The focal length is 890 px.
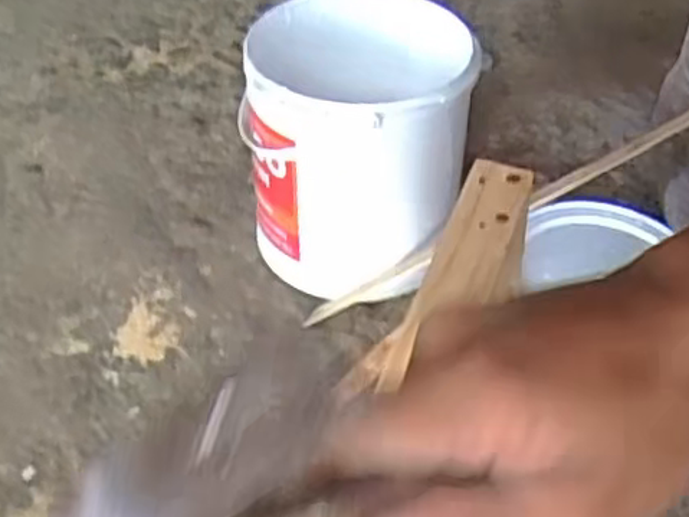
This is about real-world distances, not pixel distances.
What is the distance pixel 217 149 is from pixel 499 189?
0.431 meters

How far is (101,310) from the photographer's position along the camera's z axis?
73.1cm

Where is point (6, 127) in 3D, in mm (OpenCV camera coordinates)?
(-339, -133, 892)

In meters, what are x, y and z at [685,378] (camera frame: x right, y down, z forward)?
(0.094, 0.032, 0.247)

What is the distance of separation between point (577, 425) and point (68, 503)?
46.8cm

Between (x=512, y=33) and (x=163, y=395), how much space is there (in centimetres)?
62.0

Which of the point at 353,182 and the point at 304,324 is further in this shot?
the point at 304,324

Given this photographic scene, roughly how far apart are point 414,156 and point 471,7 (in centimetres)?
53.9

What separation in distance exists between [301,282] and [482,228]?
0.924 feet

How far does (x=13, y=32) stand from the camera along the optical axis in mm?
1008

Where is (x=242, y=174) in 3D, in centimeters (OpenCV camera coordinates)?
(-9.7, -8.2, 85.0)

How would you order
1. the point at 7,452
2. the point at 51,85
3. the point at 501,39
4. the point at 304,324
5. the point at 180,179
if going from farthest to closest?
1. the point at 501,39
2. the point at 51,85
3. the point at 180,179
4. the point at 304,324
5. the point at 7,452

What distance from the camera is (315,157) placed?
0.636m

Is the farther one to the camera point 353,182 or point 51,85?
point 51,85

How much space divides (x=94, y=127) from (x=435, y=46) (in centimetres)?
35.8

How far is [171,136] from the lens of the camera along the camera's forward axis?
0.879 metres

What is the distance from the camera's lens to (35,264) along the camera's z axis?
76.5cm

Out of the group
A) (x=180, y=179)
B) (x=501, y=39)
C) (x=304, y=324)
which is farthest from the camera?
(x=501, y=39)

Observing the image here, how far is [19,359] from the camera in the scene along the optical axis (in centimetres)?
69.8

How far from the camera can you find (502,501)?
0.233 m

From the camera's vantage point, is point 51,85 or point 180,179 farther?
point 51,85

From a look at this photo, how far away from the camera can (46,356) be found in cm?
69.9

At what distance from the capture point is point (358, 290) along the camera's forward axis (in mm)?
717
